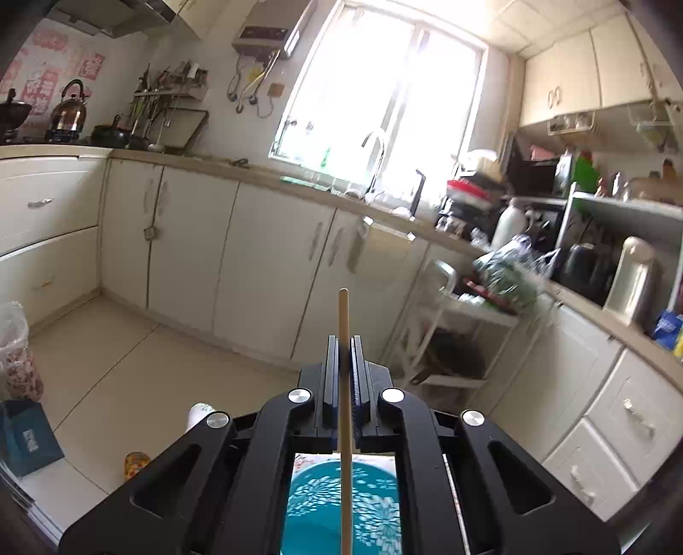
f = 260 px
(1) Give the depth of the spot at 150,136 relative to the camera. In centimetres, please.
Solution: 108.5 centimeters.
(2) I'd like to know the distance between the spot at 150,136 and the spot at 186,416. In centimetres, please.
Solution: 149.1 centimeters.
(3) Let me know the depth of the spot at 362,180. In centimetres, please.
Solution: 135.5 centimeters.
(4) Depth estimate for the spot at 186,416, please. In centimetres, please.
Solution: 68.3 centimeters.
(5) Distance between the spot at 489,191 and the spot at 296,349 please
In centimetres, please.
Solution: 121.9 centimeters.
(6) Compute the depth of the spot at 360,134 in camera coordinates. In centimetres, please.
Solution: 132.7 centimeters.
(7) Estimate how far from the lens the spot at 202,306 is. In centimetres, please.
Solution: 99.0 centimeters.
